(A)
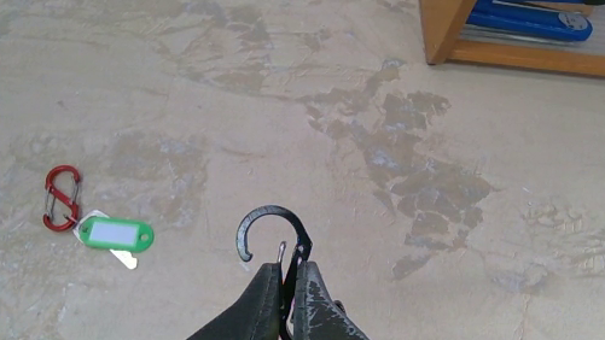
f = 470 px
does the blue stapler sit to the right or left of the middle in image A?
Right

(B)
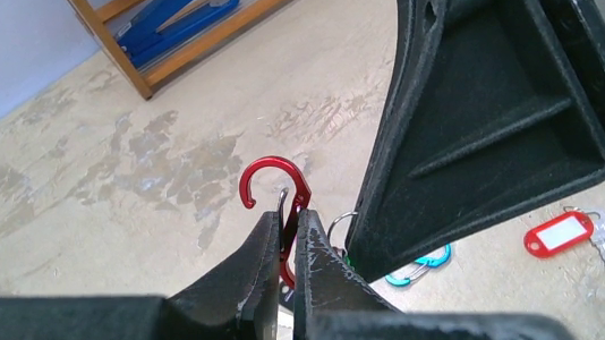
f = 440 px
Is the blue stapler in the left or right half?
Left

